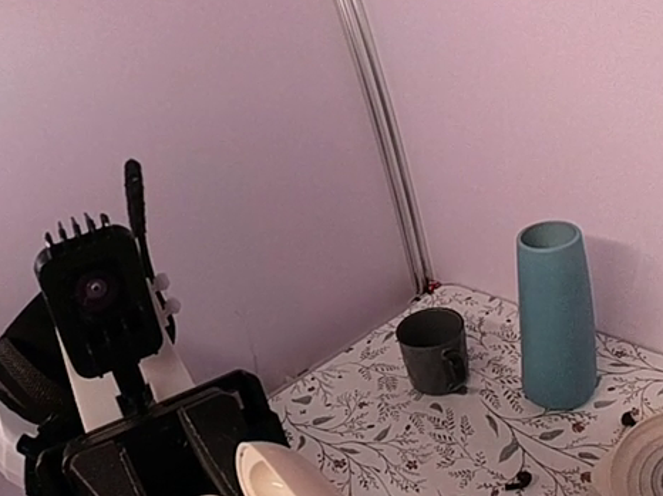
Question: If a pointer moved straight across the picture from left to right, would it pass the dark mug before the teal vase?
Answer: Yes

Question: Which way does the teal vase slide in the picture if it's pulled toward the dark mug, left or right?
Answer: Left

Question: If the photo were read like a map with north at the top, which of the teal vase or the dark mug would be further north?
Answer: The teal vase

